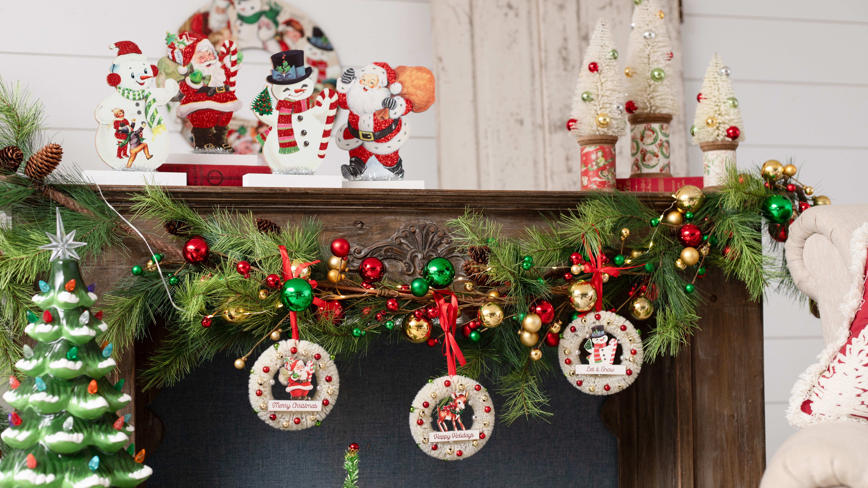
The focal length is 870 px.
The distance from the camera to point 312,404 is 5.6 ft.
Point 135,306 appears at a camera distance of 5.7 ft.
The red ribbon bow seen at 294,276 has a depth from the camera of 5.6 ft.
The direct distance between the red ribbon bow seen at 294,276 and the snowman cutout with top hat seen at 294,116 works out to 1.2 ft.
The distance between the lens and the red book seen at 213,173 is 6.1 ft.
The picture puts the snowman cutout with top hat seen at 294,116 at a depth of 6.1 ft.
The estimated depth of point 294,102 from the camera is 6.1 ft.
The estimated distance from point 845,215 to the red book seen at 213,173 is 4.3 ft.
